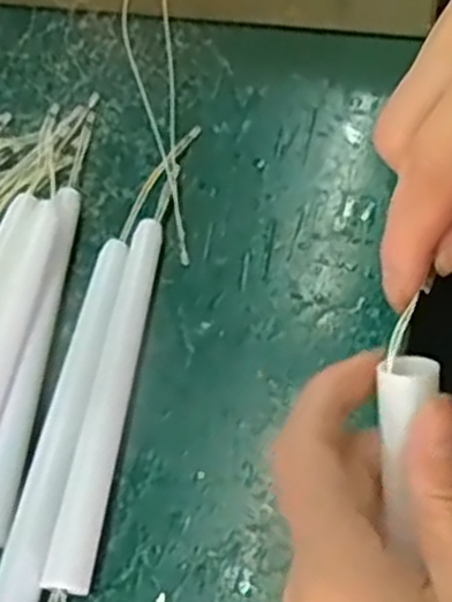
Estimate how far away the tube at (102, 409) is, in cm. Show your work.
Edges: (149, 219), (64, 593)
Actual span ≈ 15.0 cm
Span in pixels = √((149 − 64)² + (593 − 219)²) = 384 px
Focal length ≈ 870 px
Distance from the camera = focal length × actual span ÷ span in pixels = 870 × 15.0 ÷ 384 = 34.0 cm
